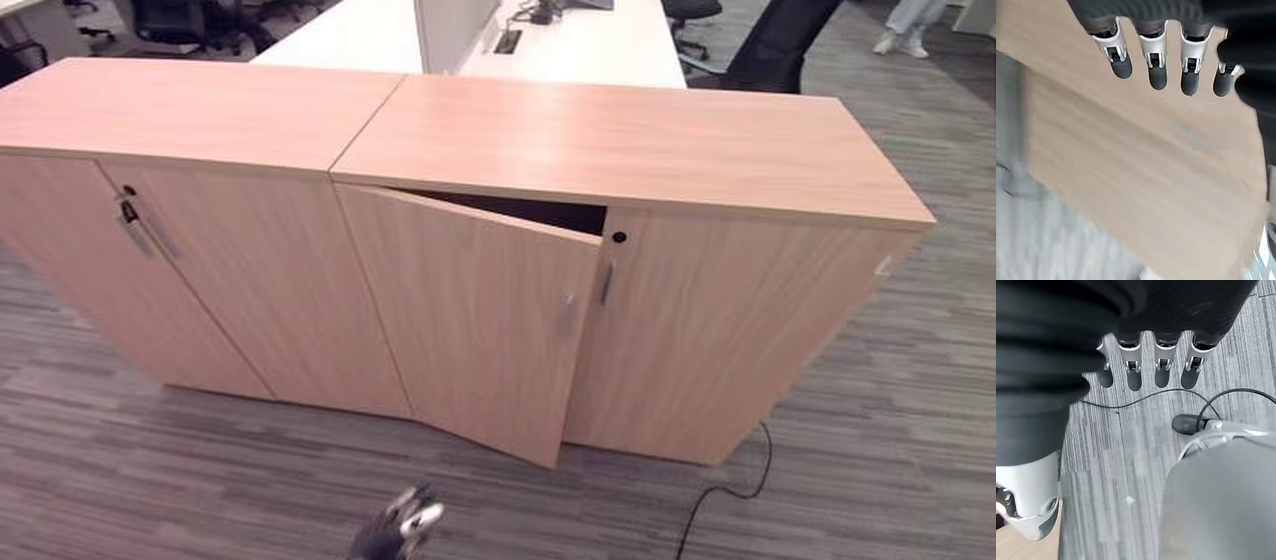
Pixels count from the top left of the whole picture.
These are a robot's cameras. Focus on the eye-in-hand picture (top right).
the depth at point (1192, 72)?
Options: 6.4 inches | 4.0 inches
6.4 inches
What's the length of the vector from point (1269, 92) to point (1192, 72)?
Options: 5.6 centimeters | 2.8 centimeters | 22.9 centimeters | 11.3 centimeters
11.3 centimeters
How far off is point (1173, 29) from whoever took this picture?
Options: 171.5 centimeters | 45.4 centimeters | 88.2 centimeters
45.4 centimeters
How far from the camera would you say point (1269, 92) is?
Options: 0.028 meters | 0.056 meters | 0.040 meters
0.056 meters
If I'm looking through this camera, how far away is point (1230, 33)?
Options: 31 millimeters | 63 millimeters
63 millimeters
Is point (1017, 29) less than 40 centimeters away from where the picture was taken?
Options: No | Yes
No
